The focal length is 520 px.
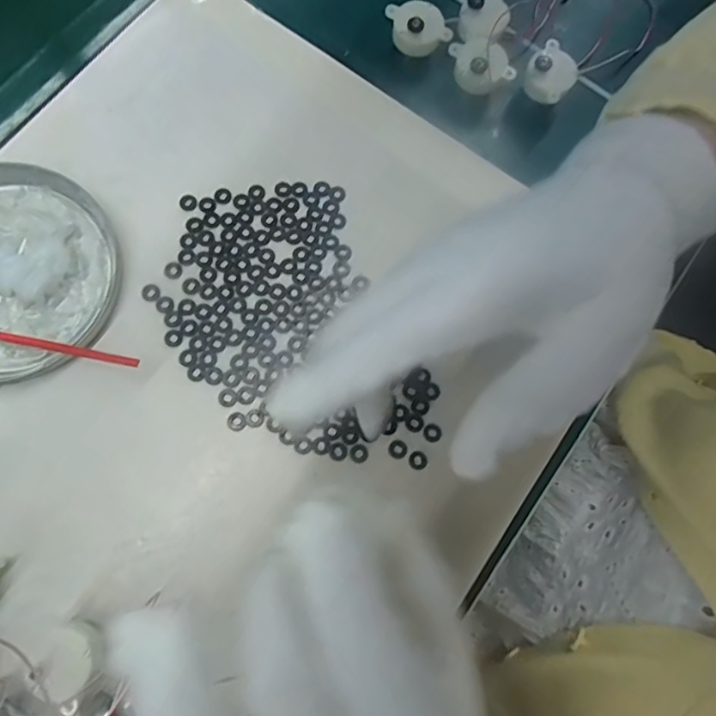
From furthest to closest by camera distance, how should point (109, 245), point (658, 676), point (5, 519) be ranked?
1. point (109, 245)
2. point (5, 519)
3. point (658, 676)

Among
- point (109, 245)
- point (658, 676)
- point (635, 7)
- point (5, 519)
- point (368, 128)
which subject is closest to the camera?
point (658, 676)

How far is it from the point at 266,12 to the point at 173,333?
0.770 feet

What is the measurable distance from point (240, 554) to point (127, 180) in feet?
0.77

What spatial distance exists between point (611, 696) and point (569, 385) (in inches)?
6.86

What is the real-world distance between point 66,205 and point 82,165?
0.087ft

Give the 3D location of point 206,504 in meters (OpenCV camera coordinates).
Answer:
(-0.084, 0.081, 0.284)

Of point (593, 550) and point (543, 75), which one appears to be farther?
point (543, 75)

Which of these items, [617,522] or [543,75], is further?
[543,75]

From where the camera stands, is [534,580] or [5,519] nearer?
[5,519]

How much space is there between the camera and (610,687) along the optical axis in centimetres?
24.4

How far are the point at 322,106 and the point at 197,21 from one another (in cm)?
10.3

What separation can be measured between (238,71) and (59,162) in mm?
128

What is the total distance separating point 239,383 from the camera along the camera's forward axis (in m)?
0.30

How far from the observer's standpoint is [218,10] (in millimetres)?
352

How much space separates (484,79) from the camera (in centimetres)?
33.0

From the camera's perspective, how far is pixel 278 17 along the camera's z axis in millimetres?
358

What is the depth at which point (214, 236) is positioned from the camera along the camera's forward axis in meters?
0.32

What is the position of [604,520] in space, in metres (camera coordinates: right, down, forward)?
(0.147, 0.097, 0.310)

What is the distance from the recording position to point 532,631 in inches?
12.32

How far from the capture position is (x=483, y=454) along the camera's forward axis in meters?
0.17

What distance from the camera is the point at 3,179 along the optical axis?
0.31m

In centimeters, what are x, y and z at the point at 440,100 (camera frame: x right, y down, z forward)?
(5.9, -18.2, 37.0)
